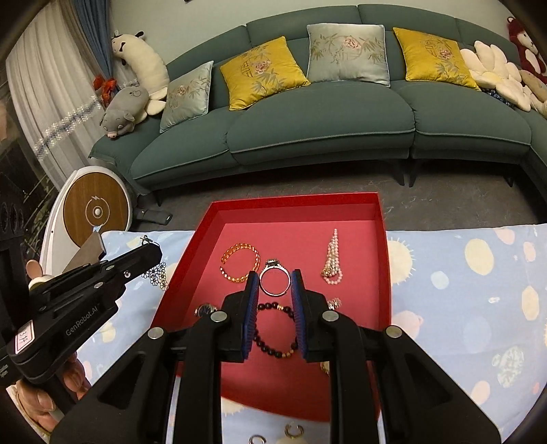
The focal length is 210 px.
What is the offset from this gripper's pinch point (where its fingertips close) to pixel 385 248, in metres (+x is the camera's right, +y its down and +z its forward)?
(0.108, -0.010, 0.056)

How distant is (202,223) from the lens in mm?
291

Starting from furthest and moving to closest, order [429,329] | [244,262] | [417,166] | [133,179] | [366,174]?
1. [133,179]
2. [366,174]
3. [417,166]
4. [244,262]
5. [429,329]

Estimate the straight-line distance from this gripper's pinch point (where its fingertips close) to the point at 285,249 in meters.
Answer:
0.147

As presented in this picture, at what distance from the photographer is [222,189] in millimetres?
1190

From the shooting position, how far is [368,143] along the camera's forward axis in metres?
0.628

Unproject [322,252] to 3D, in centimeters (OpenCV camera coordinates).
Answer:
(6.1, 3.8, 25.6)

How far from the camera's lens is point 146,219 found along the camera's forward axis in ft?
3.834

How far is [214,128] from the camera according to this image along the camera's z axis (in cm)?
83.2

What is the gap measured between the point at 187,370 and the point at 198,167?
912 millimetres

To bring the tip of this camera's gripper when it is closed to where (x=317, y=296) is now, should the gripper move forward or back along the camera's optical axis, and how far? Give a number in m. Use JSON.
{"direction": "back", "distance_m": 0.034}

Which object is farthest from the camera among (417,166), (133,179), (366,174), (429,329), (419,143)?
(133,179)

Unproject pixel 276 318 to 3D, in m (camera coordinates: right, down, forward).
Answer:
(0.003, 0.106, 0.215)

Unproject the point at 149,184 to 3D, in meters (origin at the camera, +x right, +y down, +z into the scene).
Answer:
(-0.702, -0.212, 1.035)

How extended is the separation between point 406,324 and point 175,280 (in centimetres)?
26.8

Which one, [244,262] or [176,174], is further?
[176,174]

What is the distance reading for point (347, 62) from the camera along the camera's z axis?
732 mm

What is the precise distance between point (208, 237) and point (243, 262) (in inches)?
2.70

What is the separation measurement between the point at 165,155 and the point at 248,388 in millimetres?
1014

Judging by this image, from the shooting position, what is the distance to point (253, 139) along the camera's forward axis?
28.80 inches

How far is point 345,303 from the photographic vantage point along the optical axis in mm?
204

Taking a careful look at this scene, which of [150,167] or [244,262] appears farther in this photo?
[150,167]

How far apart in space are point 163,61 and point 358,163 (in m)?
1.681

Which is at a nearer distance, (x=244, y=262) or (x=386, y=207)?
(x=244, y=262)

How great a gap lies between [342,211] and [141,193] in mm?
1303

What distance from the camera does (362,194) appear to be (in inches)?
9.36

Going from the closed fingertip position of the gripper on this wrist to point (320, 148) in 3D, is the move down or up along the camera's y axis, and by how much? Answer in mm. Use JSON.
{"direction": "up", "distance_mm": 289}
